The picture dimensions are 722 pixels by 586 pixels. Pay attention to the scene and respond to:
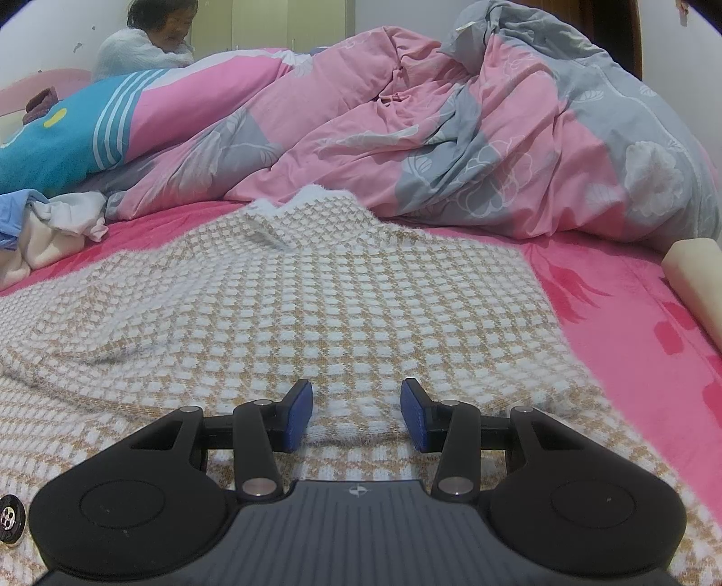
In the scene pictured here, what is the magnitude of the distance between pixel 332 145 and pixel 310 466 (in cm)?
40.1

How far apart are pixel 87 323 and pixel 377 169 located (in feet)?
1.112

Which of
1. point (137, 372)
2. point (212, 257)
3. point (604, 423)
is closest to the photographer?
point (604, 423)

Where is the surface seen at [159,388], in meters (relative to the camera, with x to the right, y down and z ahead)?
(-0.101, 0.040, 0.147)

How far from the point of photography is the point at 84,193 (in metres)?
0.417

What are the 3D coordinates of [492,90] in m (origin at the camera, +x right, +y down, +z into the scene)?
(0.182, -0.298, 0.360)

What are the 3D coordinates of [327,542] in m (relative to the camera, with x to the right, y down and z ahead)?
(-0.005, 0.036, 0.044)

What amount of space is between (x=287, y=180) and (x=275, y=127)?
4.33 inches

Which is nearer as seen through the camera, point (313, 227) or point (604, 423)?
point (604, 423)

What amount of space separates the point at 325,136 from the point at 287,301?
35.2cm

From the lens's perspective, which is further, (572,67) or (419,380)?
(572,67)

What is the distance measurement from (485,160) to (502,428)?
0.327 meters

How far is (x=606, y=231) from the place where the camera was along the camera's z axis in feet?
1.117

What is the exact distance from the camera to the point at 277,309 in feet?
0.653

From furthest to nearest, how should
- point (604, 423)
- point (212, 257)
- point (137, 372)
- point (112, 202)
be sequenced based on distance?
point (112, 202)
point (212, 257)
point (137, 372)
point (604, 423)

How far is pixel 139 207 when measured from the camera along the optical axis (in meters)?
0.436

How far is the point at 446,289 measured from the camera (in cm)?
22.3

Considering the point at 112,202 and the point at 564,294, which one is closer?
the point at 564,294

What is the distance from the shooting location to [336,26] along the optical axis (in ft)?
4.804

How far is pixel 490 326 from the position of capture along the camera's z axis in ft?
0.634

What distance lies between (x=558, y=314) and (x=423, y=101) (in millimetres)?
388

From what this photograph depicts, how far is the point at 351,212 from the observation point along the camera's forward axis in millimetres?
343

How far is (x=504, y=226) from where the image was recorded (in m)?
0.346
